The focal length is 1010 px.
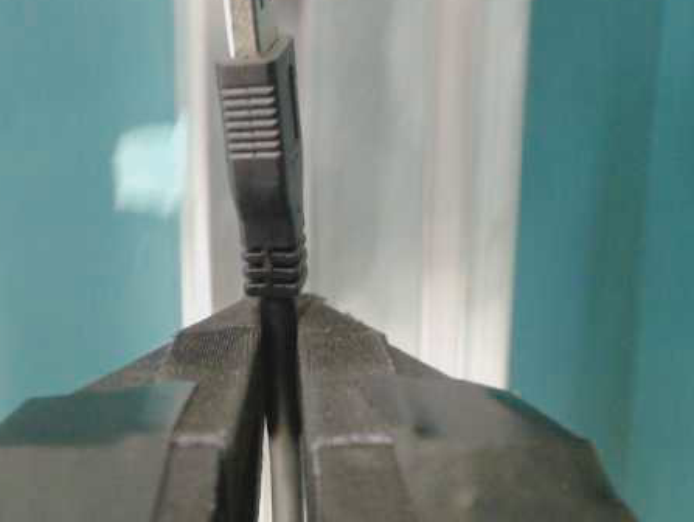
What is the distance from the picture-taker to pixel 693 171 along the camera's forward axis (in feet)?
0.746

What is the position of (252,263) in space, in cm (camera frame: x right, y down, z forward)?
(-1.3, 0.0, 14.3)

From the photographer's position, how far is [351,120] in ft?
0.608

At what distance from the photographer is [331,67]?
184 millimetres

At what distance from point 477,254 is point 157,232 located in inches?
2.46

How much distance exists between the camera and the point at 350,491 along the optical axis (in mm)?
74

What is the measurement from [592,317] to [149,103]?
10.8 centimetres

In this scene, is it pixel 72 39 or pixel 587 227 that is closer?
pixel 72 39

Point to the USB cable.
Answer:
(263, 135)

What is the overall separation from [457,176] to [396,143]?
13 millimetres

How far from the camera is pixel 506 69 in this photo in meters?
0.197

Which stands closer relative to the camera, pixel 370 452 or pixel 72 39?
pixel 370 452

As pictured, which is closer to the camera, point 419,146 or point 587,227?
point 419,146

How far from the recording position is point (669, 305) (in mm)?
233

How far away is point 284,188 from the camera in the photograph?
0.452 feet

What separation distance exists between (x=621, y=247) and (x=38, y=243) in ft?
0.410

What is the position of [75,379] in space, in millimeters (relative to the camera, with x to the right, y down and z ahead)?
(-55, 24, 200)

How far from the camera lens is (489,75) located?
18.9cm
